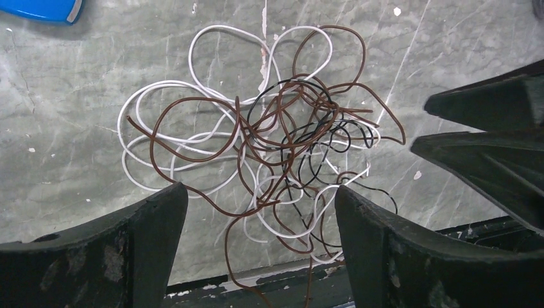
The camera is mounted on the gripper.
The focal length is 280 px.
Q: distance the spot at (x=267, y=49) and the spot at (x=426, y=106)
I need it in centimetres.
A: about 12 centimetres
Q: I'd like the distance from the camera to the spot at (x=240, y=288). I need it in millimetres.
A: about 247 millimetres
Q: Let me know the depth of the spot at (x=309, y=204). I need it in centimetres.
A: about 25 centimetres
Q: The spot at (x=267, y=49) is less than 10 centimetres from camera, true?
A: nope
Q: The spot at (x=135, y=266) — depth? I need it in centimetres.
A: about 9 centimetres
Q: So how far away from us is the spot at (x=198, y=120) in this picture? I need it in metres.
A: about 0.20 metres
